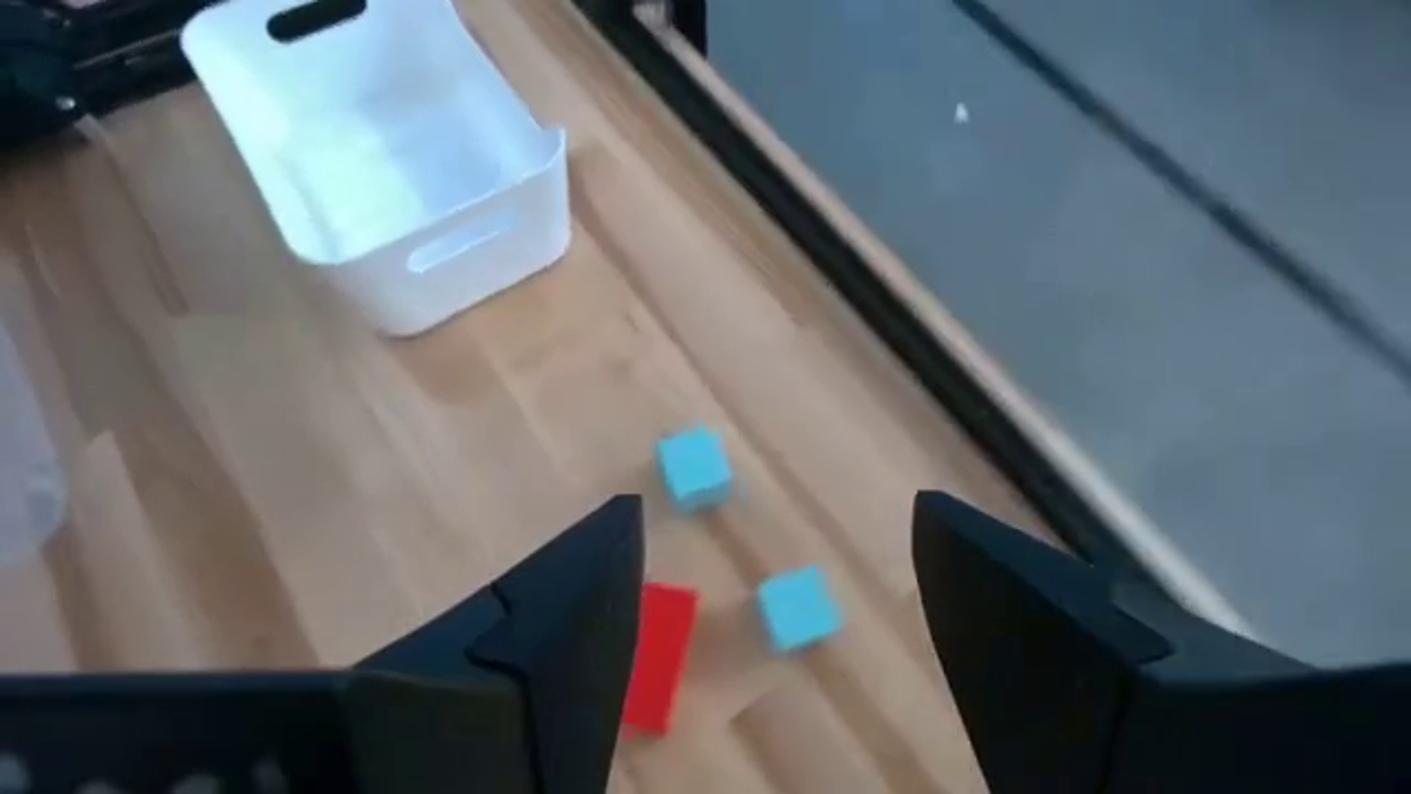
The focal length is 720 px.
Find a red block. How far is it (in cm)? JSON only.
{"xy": [669, 603], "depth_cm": 31.0}
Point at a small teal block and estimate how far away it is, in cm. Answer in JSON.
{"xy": [693, 462], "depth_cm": 33.9}
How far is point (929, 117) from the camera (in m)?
1.717
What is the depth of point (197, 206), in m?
0.426
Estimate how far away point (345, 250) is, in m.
0.415
